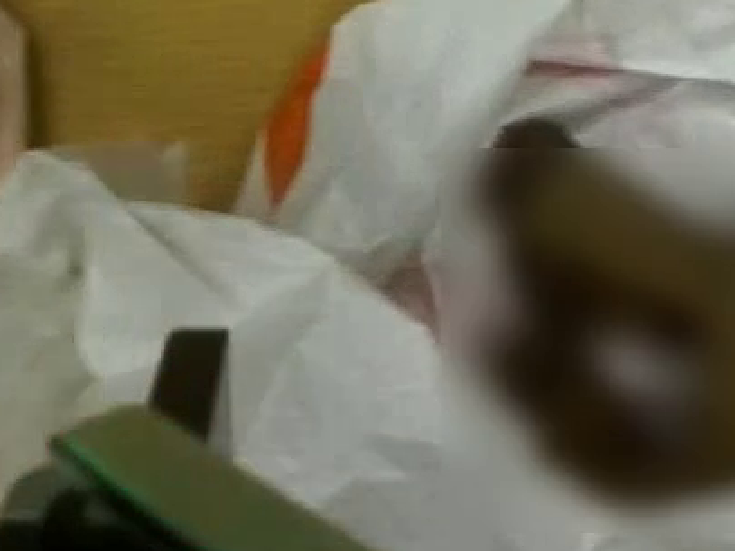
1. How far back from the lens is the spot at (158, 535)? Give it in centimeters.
The depth is 10.5 cm.
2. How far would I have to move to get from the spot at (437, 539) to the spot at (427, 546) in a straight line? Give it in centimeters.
I'd say 0.3 cm.
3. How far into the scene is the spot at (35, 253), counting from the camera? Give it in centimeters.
It's about 35.0 cm away.
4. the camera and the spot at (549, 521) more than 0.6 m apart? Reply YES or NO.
NO.
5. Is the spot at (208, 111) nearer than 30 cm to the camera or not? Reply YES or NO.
NO.
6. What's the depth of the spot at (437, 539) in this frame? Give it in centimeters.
That's 32.5 cm.
